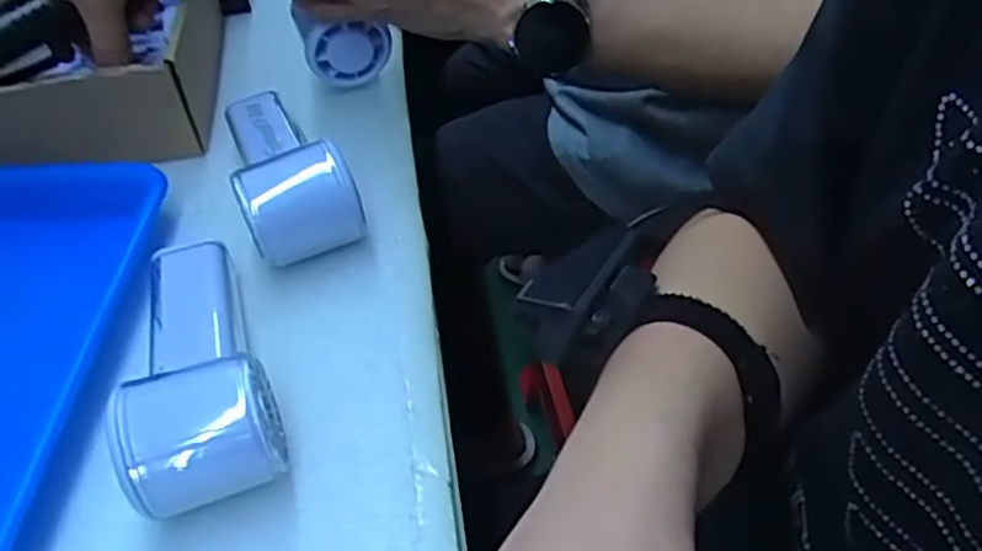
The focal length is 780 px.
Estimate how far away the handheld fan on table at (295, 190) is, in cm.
46.2
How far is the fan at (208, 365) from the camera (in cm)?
36.1
